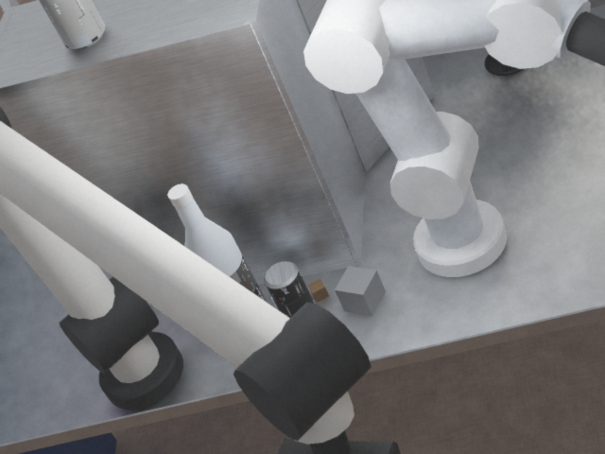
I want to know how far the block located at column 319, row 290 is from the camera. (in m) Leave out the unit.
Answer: 1.74
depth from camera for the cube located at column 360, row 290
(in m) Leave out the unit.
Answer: 1.67
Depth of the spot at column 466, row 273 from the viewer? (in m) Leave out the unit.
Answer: 1.68
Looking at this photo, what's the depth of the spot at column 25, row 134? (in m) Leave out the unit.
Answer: 1.64
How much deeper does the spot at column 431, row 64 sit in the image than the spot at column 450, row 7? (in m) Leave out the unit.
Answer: 0.64
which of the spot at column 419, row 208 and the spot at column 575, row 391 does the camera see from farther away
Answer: spot at column 575, row 391
